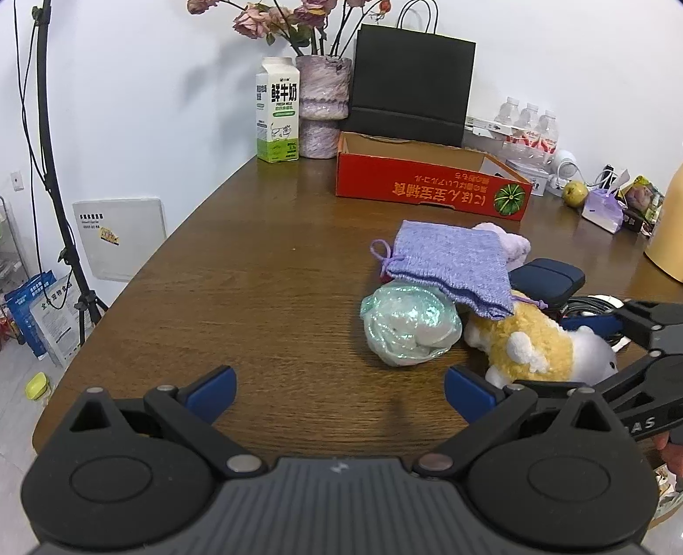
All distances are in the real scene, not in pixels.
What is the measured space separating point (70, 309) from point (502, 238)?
145.8cm

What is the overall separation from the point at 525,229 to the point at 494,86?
45.9 cm

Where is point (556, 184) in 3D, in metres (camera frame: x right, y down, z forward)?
(0.584, -0.258, 0.724)

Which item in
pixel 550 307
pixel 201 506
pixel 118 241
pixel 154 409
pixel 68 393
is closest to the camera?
pixel 201 506

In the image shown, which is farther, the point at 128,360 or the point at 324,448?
the point at 128,360

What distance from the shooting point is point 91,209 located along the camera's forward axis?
880mm

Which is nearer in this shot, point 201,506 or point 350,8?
point 201,506

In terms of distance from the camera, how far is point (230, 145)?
78.9 centimetres

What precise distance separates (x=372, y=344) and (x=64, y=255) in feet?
2.45

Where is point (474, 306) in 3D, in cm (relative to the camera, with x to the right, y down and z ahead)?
(8.3, 1.7, 19.1)

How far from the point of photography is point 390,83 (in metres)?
0.60

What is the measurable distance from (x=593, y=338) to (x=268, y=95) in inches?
25.57

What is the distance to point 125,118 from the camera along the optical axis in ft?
2.39

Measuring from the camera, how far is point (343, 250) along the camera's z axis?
1.174 feet

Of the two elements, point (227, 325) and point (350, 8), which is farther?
point (350, 8)

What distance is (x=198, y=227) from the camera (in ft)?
1.26

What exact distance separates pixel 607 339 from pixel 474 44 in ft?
2.05

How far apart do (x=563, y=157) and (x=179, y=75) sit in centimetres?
104.8

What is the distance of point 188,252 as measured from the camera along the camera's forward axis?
0.33m

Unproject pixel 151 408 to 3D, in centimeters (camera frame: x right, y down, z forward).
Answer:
(-5.5, 3.7, 7.7)

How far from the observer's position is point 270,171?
0.60m

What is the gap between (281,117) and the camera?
608 millimetres

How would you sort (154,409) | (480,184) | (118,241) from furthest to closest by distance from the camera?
1. (118,241)
2. (480,184)
3. (154,409)
